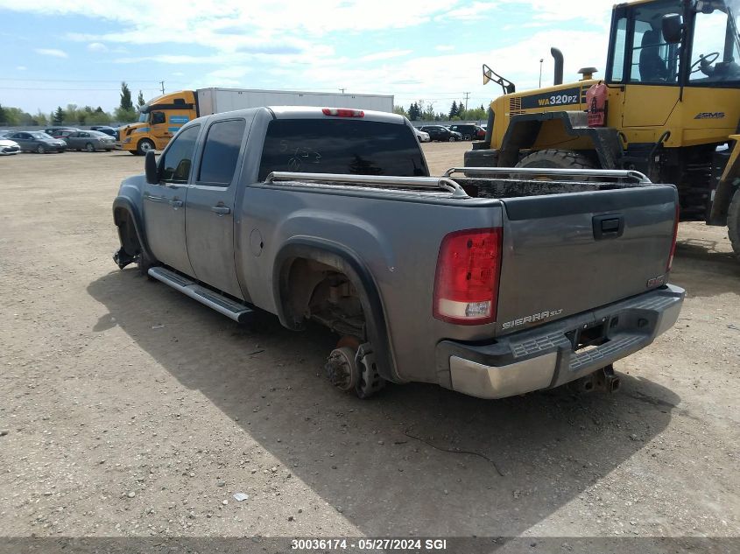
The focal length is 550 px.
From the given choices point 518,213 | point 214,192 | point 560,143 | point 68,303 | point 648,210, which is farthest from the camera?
point 560,143

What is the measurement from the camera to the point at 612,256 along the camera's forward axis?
3.16 metres

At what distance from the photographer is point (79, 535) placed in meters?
2.52

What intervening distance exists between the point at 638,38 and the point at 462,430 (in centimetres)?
630

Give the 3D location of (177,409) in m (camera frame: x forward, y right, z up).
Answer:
(3.64, -1.28, -0.88)

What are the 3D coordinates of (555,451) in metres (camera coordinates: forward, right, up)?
(3.10, 1.05, -0.99)

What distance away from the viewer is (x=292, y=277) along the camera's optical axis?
4008mm

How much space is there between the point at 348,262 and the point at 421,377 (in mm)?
775

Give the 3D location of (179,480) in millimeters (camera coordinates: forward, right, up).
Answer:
(2902, -1008, -1077)

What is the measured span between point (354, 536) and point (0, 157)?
40.4 meters

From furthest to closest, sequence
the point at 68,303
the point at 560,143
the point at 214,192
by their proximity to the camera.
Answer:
the point at 560,143
the point at 68,303
the point at 214,192

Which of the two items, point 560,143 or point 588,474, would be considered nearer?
point 588,474

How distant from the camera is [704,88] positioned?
6711 mm

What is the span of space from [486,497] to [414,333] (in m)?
0.89

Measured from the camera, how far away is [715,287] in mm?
6117

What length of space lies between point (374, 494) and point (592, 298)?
1.64 metres

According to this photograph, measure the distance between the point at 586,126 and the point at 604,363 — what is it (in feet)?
18.1

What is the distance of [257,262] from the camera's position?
163 inches

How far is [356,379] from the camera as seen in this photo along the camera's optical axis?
11.8 ft

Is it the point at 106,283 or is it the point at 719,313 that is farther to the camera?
the point at 106,283

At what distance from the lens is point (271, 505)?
8.84 feet

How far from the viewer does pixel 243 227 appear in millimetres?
4238

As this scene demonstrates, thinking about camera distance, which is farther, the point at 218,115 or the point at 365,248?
the point at 218,115
